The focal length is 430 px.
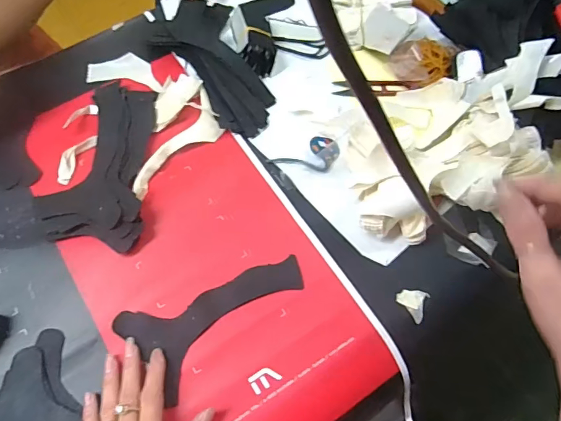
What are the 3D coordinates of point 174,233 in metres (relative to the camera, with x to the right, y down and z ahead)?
(-0.112, 0.024, 0.447)

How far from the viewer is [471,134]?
0.46m

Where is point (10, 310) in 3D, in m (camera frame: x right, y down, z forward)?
(-0.263, 0.098, 0.405)

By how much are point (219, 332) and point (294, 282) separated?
89 mm

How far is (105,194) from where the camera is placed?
440 millimetres

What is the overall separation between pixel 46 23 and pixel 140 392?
1.83 m

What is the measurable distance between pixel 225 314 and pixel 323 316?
9.5 cm

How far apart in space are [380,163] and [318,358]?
20.1cm

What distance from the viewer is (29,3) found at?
52.2 cm

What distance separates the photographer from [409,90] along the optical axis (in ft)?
1.73

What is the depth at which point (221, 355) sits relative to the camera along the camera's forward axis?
1.323ft

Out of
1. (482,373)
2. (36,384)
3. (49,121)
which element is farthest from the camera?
(482,373)

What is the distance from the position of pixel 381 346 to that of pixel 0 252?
1.289ft

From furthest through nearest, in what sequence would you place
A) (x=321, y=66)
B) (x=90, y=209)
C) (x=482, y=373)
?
(x=482, y=373), (x=321, y=66), (x=90, y=209)

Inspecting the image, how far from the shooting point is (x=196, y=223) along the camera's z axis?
0.45 m

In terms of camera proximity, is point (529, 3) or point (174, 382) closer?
point (174, 382)

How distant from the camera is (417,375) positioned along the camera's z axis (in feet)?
3.80

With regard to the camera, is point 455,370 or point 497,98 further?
point 455,370

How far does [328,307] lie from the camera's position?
422 millimetres

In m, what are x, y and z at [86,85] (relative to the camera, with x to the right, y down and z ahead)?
(-0.237, -0.152, 0.513)

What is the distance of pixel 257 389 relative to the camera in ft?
1.29

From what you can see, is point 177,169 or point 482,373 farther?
point 482,373

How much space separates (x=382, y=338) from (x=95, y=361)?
0.27m
